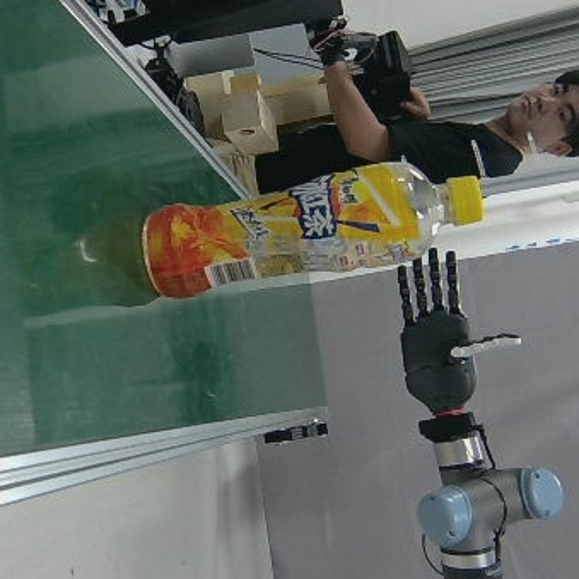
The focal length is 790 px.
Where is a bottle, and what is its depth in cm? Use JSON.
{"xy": [373, 214], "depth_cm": 51.9}
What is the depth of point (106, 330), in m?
0.437
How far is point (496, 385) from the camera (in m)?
1.565
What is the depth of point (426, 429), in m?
1.240
